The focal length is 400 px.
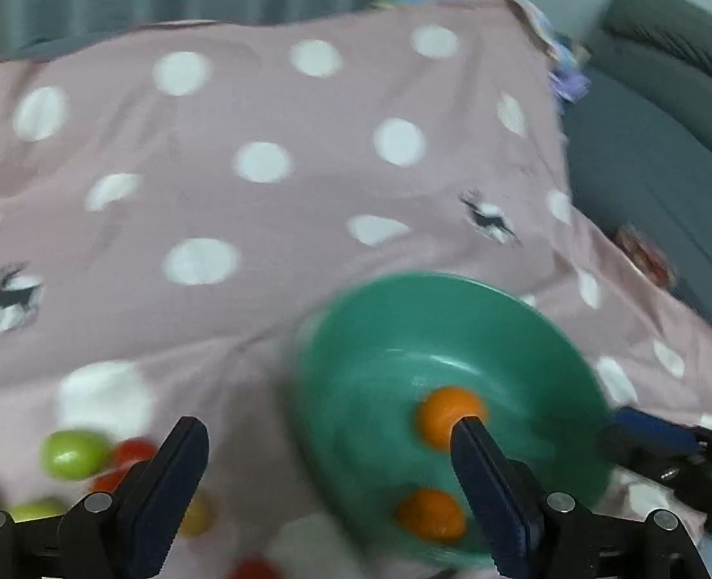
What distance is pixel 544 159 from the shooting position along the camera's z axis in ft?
1.963

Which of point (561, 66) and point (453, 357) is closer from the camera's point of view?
point (453, 357)

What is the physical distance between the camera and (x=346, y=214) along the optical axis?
474 millimetres

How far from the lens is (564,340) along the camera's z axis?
27.1 cm

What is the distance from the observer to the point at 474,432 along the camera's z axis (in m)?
0.101

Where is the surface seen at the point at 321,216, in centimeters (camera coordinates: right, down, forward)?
(-4.0, -8.5, 45.8)

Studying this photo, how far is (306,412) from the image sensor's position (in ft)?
0.627

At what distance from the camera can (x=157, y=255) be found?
35.5 centimetres

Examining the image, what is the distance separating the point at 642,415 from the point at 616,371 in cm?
26.4

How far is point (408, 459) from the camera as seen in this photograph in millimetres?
256

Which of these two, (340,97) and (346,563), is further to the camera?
(340,97)

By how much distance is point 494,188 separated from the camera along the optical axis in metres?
0.569

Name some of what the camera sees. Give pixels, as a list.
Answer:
- grey sofa (709, 146)

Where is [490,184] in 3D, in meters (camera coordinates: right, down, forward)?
(0.205, -0.160, 0.568)

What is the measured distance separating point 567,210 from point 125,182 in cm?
67.7

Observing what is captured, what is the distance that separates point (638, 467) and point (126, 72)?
0.626 meters

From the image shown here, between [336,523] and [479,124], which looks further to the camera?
[479,124]

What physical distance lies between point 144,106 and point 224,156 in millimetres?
135
